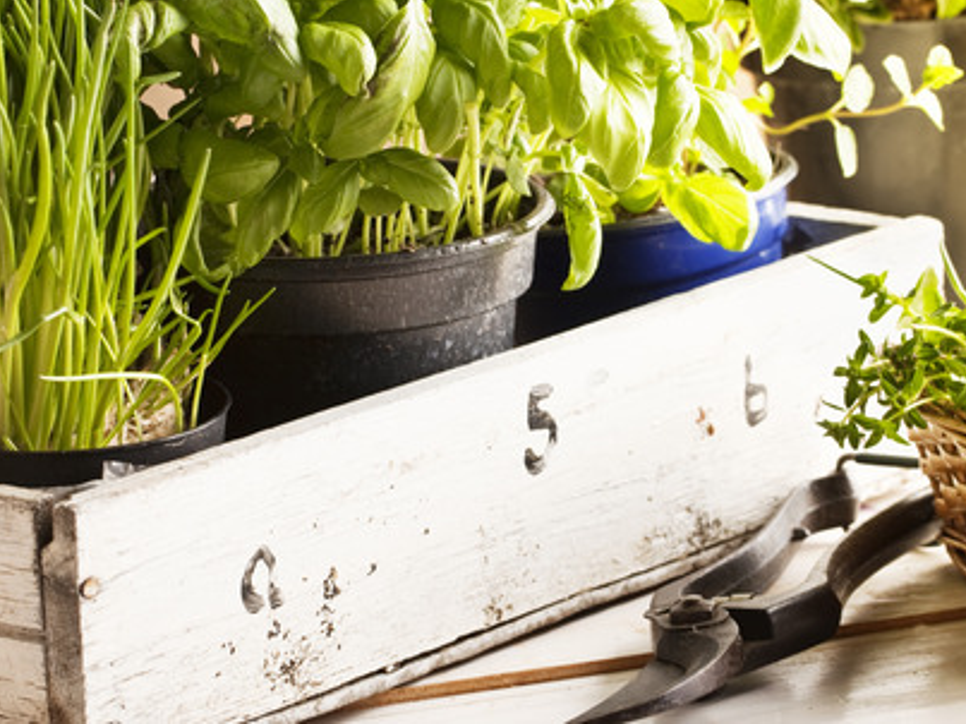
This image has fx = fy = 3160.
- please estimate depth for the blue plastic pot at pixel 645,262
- 134.7 centimetres.
